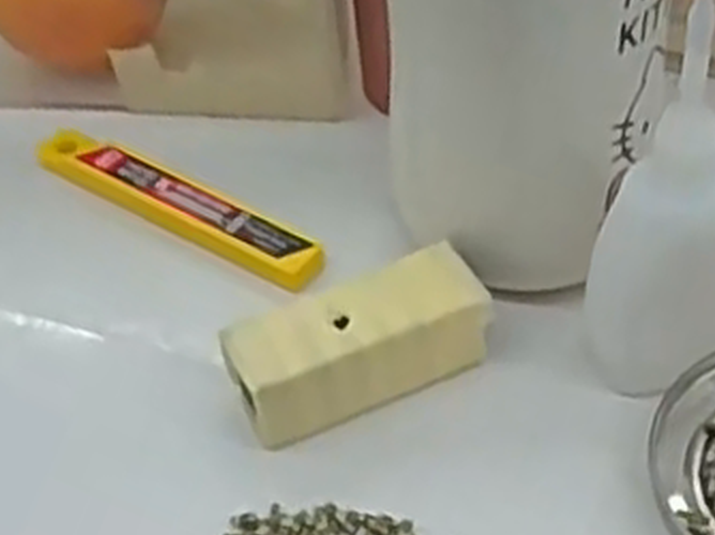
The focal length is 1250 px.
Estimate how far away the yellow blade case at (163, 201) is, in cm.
37.4
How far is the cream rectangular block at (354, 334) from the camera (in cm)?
32.6
